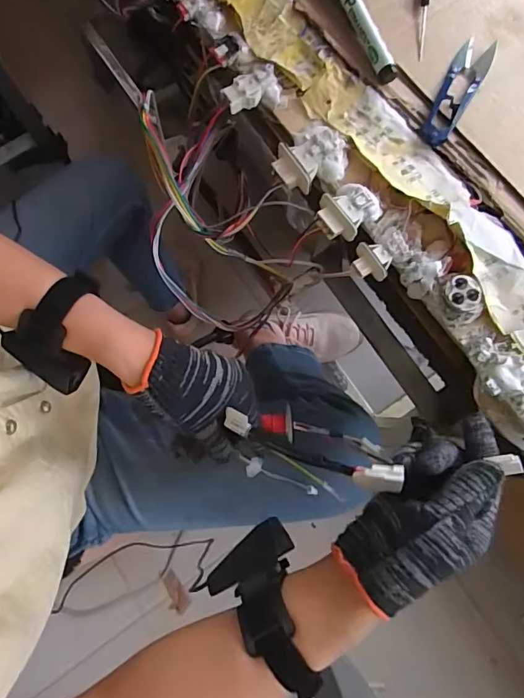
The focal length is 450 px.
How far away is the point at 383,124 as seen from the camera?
1.200 feet

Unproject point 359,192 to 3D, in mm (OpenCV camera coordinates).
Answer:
(78, -127, 353)

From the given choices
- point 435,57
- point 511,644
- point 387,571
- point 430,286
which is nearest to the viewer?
point 387,571

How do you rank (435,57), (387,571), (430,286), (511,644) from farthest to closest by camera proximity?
(511,644), (435,57), (430,286), (387,571)

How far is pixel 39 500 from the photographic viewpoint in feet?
1.049

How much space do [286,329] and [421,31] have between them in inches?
20.34

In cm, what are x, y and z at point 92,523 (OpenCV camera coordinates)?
(-19.0, 19.1, 53.0)

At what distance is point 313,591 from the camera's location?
0.335 m

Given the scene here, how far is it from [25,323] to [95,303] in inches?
2.08

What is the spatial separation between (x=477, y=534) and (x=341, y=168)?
0.286m

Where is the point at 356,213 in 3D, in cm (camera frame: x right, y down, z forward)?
(7.4, -10.8, 34.8)

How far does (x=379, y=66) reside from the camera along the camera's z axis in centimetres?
36.5

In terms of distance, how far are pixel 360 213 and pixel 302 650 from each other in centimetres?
30.6

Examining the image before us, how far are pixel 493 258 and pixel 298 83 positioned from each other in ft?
0.713

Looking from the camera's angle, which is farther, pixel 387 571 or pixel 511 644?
pixel 511 644

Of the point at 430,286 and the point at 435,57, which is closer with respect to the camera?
the point at 430,286

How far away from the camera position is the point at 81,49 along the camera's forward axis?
3.908 ft

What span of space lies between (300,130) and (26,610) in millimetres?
393

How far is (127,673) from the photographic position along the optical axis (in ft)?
1.155

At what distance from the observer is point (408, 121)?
1.210ft

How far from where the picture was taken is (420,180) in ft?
1.183

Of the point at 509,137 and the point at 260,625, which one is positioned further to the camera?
the point at 509,137

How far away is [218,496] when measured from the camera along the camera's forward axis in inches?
19.04
